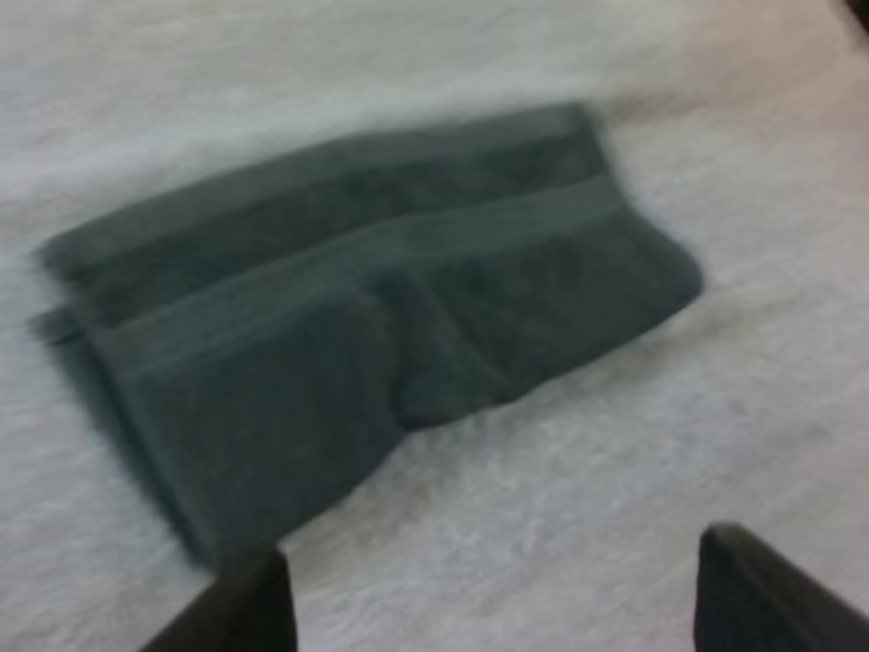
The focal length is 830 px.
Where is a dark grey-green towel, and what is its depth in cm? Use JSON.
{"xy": [266, 319], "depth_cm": 33.6}
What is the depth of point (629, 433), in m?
0.403
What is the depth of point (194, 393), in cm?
31.4
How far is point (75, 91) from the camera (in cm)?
35.5
